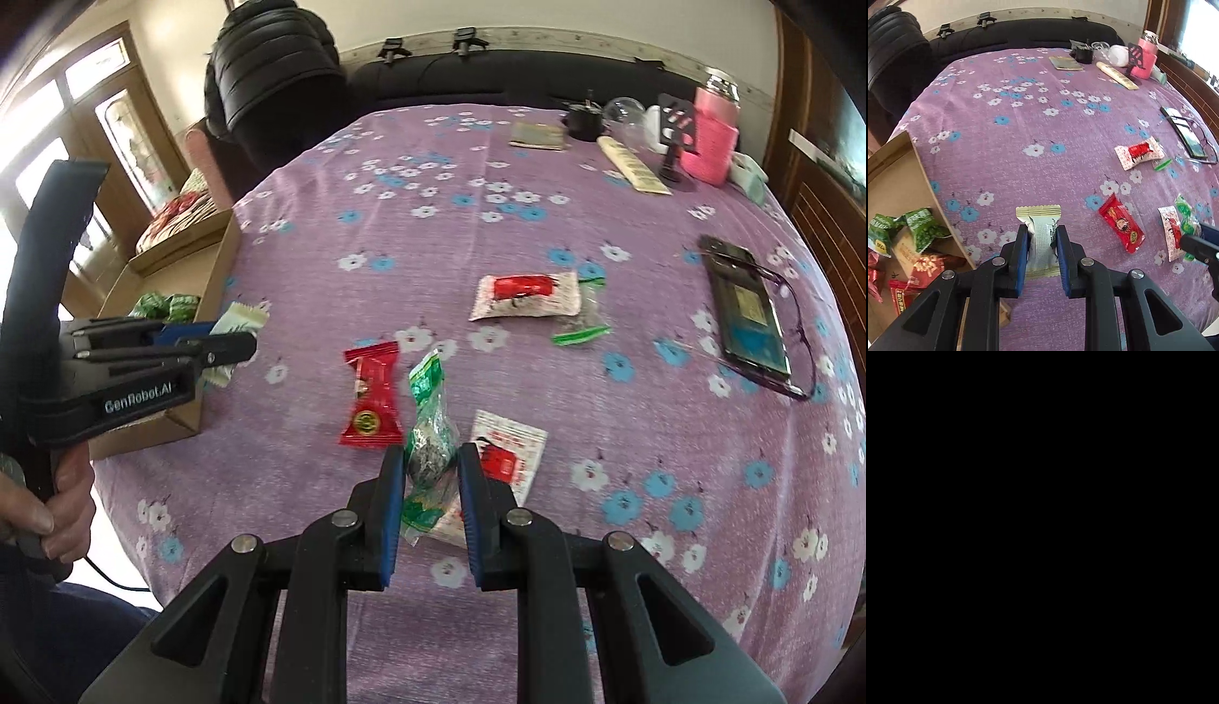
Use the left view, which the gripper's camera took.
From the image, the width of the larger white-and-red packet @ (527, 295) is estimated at 3 cm.
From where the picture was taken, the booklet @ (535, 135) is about 40 cm away.
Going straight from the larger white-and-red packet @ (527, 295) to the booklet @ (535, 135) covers 37 cm.
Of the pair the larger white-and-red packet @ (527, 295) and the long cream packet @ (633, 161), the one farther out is the long cream packet.
